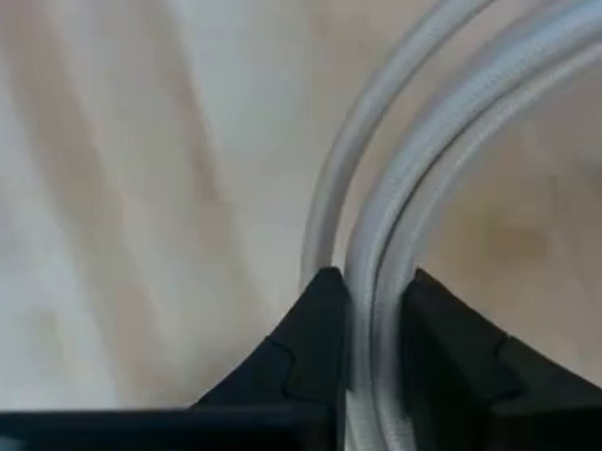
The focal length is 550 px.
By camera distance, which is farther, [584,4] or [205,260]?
[205,260]

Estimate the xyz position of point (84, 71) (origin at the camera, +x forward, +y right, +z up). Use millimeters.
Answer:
(190, -74, 53)

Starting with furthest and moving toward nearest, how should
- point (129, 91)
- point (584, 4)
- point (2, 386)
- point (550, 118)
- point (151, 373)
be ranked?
point (2, 386)
point (151, 373)
point (129, 91)
point (550, 118)
point (584, 4)

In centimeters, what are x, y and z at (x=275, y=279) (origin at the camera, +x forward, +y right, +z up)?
(18.2, -0.8, -1.7)

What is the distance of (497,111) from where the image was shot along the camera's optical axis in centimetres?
8.7

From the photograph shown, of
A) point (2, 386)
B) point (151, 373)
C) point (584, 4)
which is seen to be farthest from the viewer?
point (2, 386)

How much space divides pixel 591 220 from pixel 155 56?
0.465ft

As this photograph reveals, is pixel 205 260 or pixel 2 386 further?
pixel 2 386

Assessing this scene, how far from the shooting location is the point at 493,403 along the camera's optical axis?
62 millimetres

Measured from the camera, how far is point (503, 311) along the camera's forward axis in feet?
0.515

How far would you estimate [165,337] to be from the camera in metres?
0.201

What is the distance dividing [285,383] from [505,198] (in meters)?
0.108

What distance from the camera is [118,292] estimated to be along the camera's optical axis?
204mm

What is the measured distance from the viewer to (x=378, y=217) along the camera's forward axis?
9.3cm

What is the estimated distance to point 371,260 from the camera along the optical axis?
3.70 inches

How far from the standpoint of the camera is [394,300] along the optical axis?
94 millimetres

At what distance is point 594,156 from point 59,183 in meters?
0.178

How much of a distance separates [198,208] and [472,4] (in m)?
0.119

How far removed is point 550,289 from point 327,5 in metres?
0.104

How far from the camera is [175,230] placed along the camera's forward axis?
0.191 metres

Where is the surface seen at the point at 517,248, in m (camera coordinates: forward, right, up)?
(0.153, 0.062, -0.007)

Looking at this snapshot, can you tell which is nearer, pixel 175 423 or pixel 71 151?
pixel 175 423
